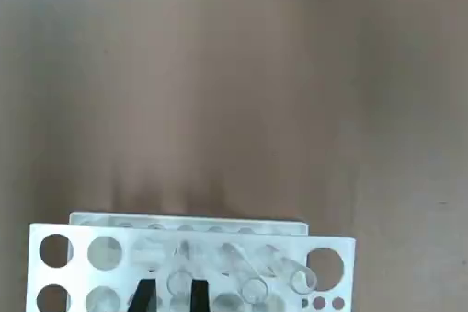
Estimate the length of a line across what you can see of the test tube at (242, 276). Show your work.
Actual size ≈ 4.7 cm
Edges: (220, 248), (262, 301)
Apparent size = √((262 - 220)² + (301 - 248)²) = 68 px
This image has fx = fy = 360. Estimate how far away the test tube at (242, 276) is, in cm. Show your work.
Distance = focal length × actual size / apparent size = 360 × 4.7 / 68 = 24.9 cm
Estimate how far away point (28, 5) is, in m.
0.325
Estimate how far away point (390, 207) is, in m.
0.340
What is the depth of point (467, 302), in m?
0.344
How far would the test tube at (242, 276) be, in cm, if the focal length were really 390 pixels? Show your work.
Distance = focal length × actual size / apparent size = 390 × 4.7 / 68 = 27.0 cm
